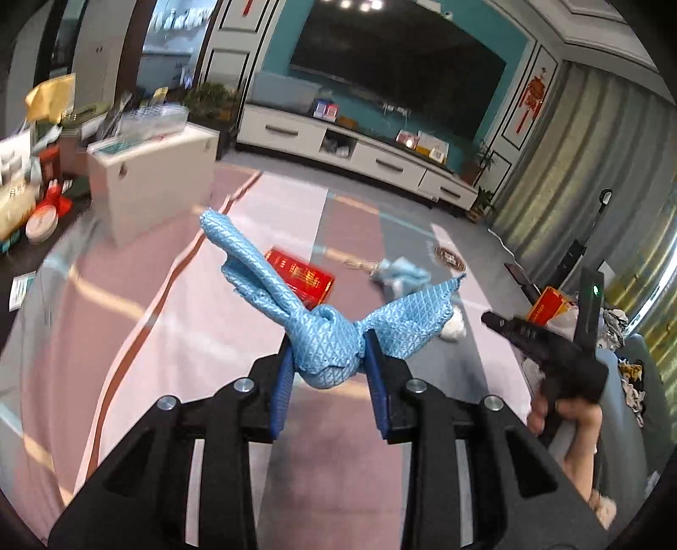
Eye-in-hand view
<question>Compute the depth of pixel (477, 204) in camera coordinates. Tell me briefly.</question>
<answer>Seen from the camera, pixel (477, 204) lies at a depth of 224 cm.</answer>
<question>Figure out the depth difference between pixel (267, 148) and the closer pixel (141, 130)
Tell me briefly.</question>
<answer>The depth gap between pixel (141, 130) and the farther pixel (267, 148) is 149 cm.</answer>
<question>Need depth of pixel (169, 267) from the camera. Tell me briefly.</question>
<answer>The camera sees pixel (169, 267) at a depth of 27 cm.</answer>
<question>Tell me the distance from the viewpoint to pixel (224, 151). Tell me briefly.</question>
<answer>From the lens, pixel (224, 151) is about 153 cm away.</answer>
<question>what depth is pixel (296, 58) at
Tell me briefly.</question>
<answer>In camera coordinates, pixel (296, 58) has a depth of 143 cm.</answer>
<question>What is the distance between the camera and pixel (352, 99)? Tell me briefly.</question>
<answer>The estimated depth of pixel (352, 99) from the camera is 171 cm.</answer>
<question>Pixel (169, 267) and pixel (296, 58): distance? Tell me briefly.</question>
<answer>A string stretched from pixel (169, 267) to pixel (296, 58) would measure 196 cm.</answer>
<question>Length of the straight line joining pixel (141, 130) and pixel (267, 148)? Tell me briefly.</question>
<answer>The real-world distance between pixel (141, 130) and pixel (267, 148) is approximately 168 cm.</answer>
